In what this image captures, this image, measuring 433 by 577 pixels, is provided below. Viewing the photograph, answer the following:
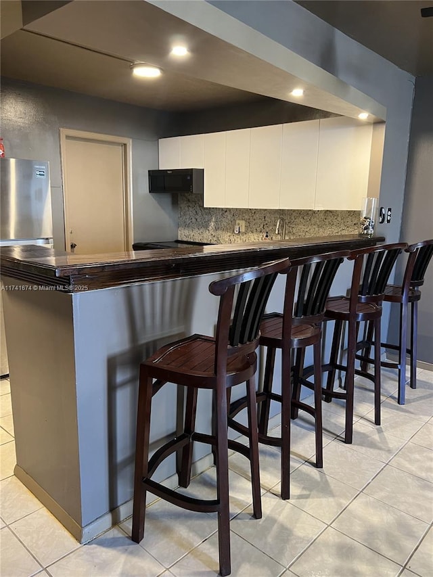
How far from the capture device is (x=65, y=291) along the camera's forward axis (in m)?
1.53

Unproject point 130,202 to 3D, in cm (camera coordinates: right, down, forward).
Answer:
(-97, -97, 465)

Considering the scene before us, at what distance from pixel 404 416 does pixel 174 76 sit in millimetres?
3101

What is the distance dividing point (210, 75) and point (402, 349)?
2.31 metres

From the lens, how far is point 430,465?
7.57 feet

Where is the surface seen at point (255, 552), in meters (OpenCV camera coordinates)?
(0.16, 1.08, 1.68)

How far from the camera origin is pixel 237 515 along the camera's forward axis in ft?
6.17

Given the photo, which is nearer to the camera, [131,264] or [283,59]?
[131,264]

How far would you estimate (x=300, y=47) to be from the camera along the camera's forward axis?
2186 mm

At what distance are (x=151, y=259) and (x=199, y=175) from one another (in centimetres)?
286

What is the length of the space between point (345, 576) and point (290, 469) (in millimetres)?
671

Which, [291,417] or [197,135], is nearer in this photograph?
[291,417]

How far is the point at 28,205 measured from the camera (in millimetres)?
3301

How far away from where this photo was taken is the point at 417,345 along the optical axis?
3.70 m

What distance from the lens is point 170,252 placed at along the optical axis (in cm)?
195

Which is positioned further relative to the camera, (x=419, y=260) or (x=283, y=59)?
(x=419, y=260)

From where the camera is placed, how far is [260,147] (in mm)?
3850

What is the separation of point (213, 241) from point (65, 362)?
3.34 meters

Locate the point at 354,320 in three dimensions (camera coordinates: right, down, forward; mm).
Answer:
(800, 189, 2395)

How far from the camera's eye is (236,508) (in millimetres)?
1925

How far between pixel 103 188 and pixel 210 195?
1.16m

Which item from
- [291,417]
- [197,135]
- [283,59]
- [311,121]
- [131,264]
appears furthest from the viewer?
[197,135]

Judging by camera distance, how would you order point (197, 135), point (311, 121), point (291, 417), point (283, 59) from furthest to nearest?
point (197, 135) → point (311, 121) → point (291, 417) → point (283, 59)
